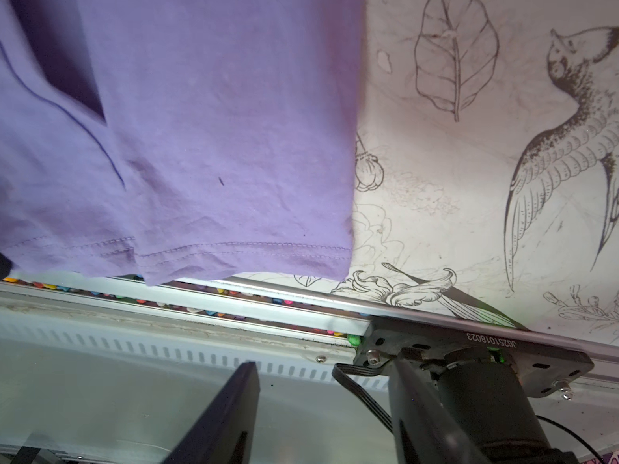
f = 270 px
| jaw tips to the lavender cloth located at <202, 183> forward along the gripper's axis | 3 inches |
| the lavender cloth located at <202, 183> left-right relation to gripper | left |
